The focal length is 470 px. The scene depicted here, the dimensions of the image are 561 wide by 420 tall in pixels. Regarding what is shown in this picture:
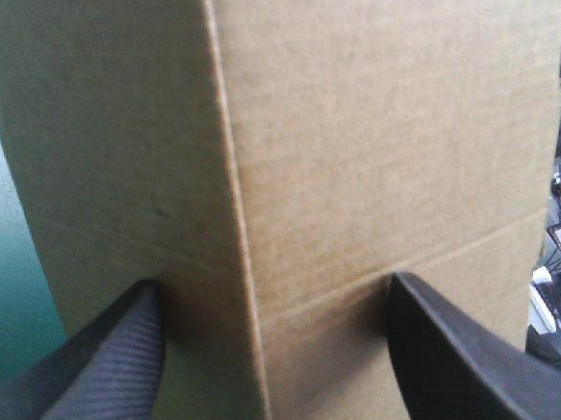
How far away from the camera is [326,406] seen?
0.391 feet

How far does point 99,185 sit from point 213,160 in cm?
5.3

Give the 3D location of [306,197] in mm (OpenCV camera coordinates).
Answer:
(5, -3, 98)

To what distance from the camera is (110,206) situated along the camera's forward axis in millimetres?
126

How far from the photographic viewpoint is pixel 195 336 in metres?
0.116

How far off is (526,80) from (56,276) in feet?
0.560

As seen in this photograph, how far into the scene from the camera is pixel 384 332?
12.5 centimetres

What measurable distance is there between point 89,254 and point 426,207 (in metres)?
0.101

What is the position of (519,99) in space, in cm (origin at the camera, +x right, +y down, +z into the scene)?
(6.8, -3.2, 13.8)

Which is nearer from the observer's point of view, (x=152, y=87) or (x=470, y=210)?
(x=152, y=87)

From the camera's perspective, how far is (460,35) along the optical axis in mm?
115

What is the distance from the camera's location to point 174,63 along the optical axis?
8.7 centimetres

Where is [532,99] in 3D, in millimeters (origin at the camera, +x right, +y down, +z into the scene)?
(74, -33, 142)

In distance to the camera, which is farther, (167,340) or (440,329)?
(167,340)

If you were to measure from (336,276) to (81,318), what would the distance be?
0.356 ft

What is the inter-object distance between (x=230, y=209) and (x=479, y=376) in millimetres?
49

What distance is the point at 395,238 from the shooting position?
0.120 meters

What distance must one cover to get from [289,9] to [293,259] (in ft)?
0.162

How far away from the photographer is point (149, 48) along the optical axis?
9.1 cm

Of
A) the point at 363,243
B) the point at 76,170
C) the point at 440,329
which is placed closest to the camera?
the point at 440,329

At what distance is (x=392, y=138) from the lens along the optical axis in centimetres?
11.0

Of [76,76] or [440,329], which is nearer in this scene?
[440,329]

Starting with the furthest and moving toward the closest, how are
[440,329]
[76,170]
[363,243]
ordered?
1. [76,170]
2. [363,243]
3. [440,329]
